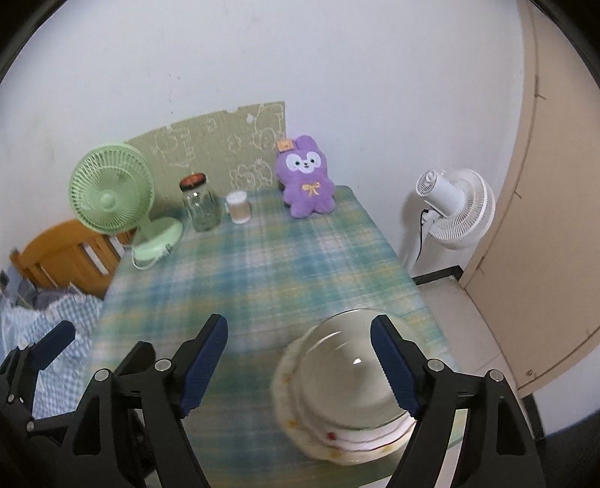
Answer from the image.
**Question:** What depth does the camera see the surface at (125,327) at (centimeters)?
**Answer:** 37.5cm.

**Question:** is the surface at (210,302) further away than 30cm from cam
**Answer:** Yes.

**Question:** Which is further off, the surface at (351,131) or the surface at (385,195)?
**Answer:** The surface at (385,195).

